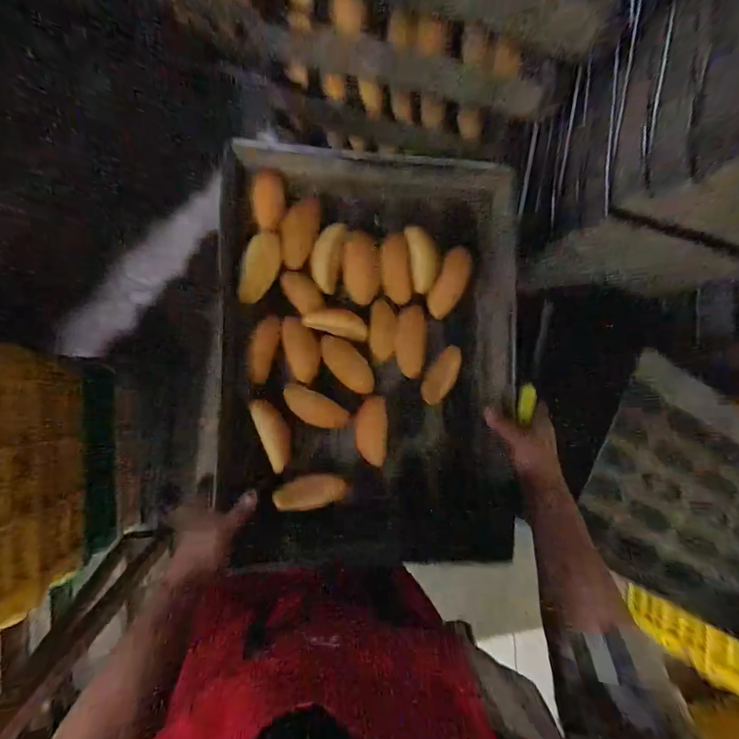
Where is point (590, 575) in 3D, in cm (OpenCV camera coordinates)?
(22.5, 21.1, 37.4)

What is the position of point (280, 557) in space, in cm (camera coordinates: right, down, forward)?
(-10.5, 22.0, 42.6)

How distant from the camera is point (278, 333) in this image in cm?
47.2

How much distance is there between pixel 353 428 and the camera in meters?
0.485

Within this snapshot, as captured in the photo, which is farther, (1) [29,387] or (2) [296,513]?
(1) [29,387]

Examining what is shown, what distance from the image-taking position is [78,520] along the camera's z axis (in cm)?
64.8

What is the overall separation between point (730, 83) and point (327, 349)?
22.35 inches

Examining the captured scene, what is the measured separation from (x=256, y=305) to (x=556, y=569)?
465 mm

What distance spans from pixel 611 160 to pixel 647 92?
0.290 feet

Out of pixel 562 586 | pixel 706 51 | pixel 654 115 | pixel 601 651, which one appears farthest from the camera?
pixel 654 115

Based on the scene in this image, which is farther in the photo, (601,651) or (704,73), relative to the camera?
(704,73)

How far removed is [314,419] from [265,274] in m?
0.198

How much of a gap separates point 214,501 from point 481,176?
1.770ft

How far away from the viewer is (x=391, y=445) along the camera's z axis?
1.581ft

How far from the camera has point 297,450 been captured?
0.466m

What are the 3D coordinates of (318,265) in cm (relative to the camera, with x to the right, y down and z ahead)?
(-6.7, -13.6, 47.8)

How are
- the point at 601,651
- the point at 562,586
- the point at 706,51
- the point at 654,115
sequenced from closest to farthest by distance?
the point at 601,651, the point at 562,586, the point at 706,51, the point at 654,115

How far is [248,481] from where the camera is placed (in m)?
0.437

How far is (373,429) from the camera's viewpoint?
1.592ft

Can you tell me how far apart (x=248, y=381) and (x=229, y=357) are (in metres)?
0.037

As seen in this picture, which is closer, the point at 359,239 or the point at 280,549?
the point at 280,549

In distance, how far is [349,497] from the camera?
0.465m

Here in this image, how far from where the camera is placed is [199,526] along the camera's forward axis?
402 mm
